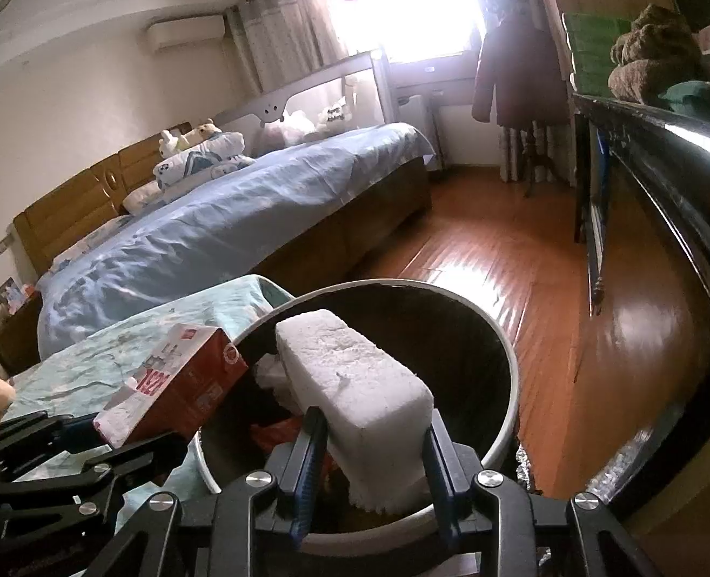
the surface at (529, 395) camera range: 70.3 centimeters.
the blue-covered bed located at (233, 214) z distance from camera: 83.5 centimeters.
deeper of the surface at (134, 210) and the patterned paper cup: Not in frame.
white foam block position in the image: (352, 371)
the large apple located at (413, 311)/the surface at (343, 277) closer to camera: Large apple not found.
